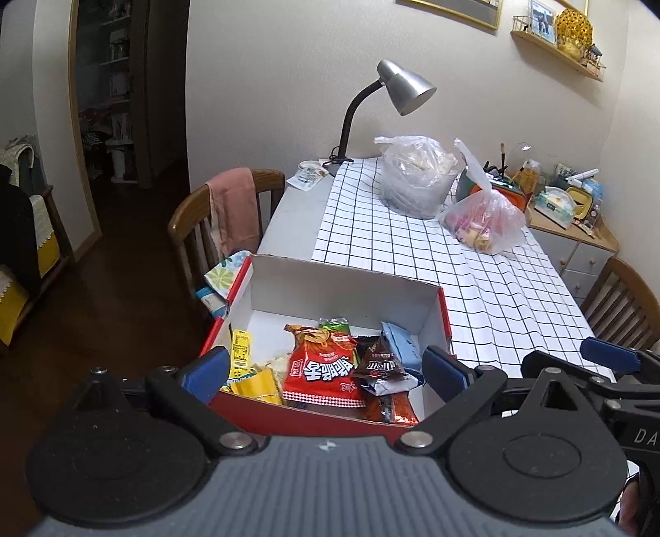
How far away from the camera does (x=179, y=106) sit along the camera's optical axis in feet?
7.90

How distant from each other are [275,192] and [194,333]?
0.77m

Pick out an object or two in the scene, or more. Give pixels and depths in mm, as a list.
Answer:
- table (516,289): 617 mm

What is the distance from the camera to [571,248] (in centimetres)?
90.8

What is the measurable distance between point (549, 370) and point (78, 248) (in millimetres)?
2230

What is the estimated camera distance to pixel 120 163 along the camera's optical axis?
2.41 meters

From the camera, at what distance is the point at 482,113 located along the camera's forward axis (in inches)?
37.36

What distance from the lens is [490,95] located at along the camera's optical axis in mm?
900

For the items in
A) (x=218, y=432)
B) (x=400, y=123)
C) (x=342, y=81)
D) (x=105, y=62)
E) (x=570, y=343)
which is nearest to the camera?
(x=218, y=432)

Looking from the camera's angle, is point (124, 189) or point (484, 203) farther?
point (124, 189)

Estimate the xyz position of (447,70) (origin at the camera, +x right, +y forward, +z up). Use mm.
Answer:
(436, 870, 734)

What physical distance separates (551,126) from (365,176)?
0.87 m

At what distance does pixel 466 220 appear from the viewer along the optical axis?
2.361ft

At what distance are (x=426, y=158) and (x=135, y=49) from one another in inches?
97.88

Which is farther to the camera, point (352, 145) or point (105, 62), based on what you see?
point (105, 62)

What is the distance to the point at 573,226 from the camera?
95.1cm

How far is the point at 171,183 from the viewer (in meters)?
2.46

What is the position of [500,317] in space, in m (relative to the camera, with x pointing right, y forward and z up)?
(0.347, 0.542, -0.084)
